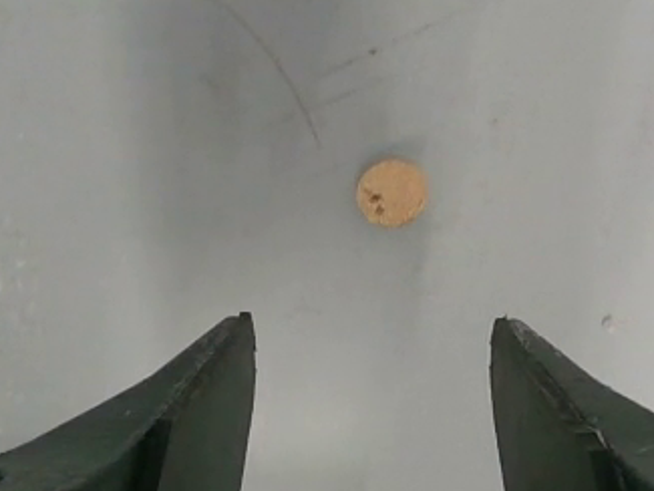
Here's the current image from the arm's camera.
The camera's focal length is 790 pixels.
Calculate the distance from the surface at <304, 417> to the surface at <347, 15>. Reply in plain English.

Straight line: 9.4cm.

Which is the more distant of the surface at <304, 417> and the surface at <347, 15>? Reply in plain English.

I think the surface at <304, 417>.

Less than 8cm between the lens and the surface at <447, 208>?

No.

